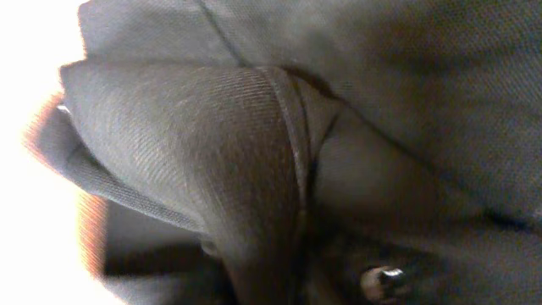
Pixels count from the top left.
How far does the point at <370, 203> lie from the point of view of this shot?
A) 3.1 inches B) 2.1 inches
A
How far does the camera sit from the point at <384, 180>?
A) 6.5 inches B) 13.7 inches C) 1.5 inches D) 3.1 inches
D
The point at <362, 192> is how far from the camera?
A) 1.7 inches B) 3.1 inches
B
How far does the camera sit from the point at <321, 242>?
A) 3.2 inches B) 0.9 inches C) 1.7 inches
A
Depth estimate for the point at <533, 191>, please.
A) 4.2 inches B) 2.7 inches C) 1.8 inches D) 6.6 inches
B
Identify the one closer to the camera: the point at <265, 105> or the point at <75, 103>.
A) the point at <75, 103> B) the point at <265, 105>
B
